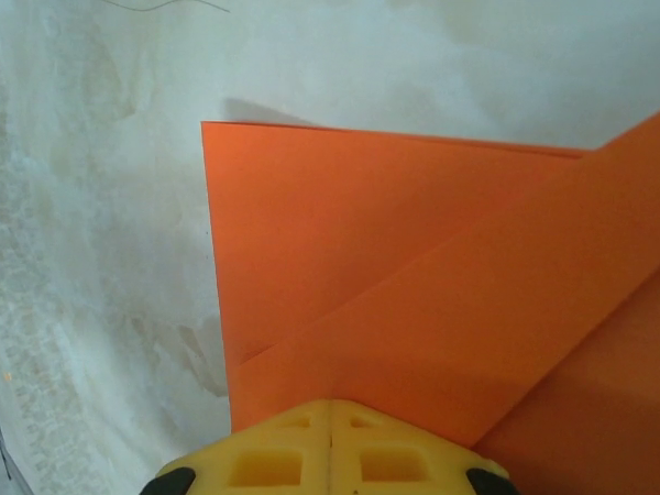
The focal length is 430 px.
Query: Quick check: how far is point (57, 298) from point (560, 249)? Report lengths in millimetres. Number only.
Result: 235
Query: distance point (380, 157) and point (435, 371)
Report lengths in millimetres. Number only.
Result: 36
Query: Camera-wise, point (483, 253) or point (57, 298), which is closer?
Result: point (483, 253)
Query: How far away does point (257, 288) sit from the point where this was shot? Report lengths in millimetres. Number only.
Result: 98
